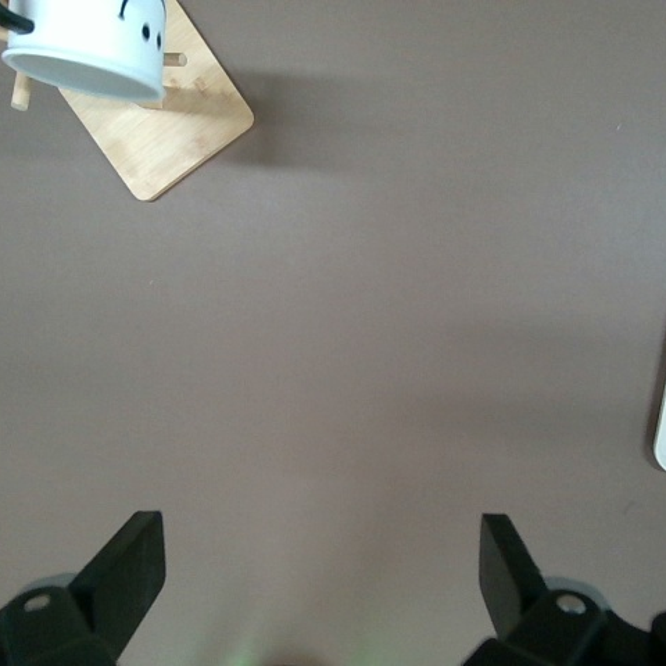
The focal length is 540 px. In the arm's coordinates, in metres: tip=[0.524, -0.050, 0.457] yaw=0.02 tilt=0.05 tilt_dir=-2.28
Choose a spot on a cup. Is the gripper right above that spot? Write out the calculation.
Cup: pixel (93, 47)
Going straight down, the gripper lands at: (361, 341)
Error right in the picture: about -0.144 m
Error up in the picture: about 0.213 m
Picture right, in the arm's axes = (cos(yaw), sin(yaw)) = (cos(0.02), sin(0.02)) = (1.000, 0.020)
Picture up, in the arm's axes = (-sin(yaw), cos(yaw)) = (-0.020, 1.000)
Move = error right * picture right + error up * picture up = -0.144 * (1.000, 0.020) + 0.213 * (-0.020, 1.000) = (-0.148, 0.210) m
New position = tip + move = (0.524, -0.050) + (-0.148, 0.210) = (0.376, 0.160) m
Distance to move = sqrt((-0.148)^2 + 0.210^2) = 0.257 m
Lined up (within 0.02 m)? 0.257 >= 0.02, so no
